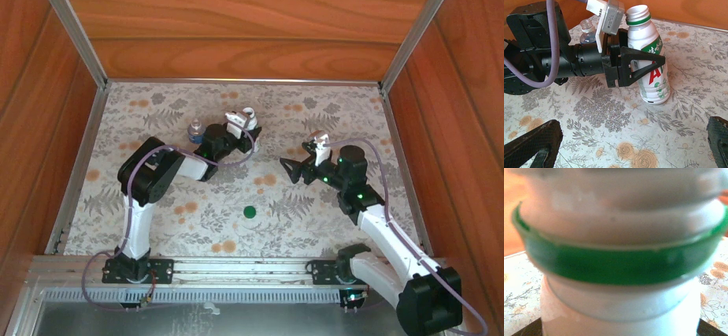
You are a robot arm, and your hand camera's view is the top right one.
Operator: The white bottle near (647, 33), left of the hand or right of it?
Robot: The white bottle near (647, 33) lies to the gripper's right.
Operator: How much approach distance remains between the fingertips and the white bottle near (647, 33)? I need it in m. A rough figure will do.
Robot: Along the tool axis, the white bottle near (647, 33) sits beyond the tool tip by 0.17 metres.
